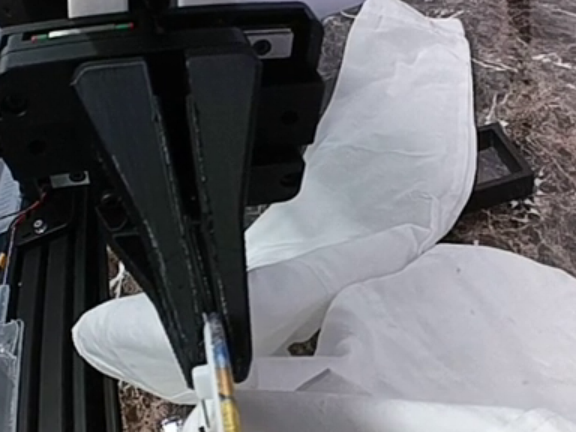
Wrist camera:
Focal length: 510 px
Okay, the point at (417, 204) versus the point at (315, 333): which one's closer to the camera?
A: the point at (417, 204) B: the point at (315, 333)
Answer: B
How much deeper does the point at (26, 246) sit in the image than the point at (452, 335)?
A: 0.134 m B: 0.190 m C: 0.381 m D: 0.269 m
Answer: B
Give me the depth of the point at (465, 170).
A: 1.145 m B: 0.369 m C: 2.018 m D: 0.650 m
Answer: B
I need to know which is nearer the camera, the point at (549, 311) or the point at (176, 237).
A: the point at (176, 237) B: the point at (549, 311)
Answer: A
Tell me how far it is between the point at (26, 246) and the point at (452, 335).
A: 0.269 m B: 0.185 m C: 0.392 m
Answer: C
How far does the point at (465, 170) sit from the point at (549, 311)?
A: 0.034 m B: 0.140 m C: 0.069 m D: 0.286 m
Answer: B
